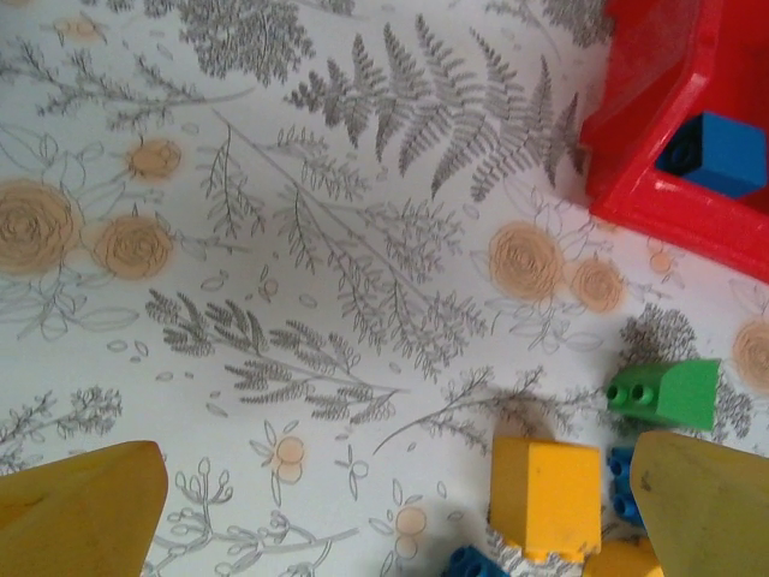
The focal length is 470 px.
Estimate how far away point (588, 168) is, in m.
0.251
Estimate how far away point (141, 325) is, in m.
0.185
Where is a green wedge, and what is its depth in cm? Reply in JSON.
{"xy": [663, 392], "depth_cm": 19.7}
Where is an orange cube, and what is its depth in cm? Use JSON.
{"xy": [543, 495], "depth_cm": 17.6}
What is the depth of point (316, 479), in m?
0.188
